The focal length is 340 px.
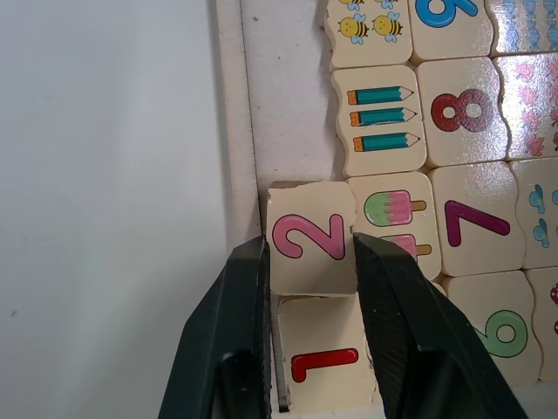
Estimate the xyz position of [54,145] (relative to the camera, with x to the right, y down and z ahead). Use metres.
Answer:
(-0.076, -0.021, 0.114)

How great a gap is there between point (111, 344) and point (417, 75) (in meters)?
0.135

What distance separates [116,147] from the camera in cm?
11.4

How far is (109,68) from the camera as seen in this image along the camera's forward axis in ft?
0.382

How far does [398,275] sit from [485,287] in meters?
0.056

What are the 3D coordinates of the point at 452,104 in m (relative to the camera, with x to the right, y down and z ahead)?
(0.058, -0.034, 0.114)

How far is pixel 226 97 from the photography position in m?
0.115

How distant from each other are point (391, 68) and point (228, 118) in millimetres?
57

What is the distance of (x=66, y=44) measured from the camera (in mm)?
117

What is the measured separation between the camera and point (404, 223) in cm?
11.1

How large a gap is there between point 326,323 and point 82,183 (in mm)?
92

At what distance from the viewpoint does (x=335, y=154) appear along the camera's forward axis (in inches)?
4.48

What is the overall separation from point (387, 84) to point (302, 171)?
41 mm

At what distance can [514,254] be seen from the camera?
0.112 m

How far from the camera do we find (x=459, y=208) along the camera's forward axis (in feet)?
0.367

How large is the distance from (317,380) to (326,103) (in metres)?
0.089

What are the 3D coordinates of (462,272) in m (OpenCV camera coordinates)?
(0.059, 0.021, 0.111)

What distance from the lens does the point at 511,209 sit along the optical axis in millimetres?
112
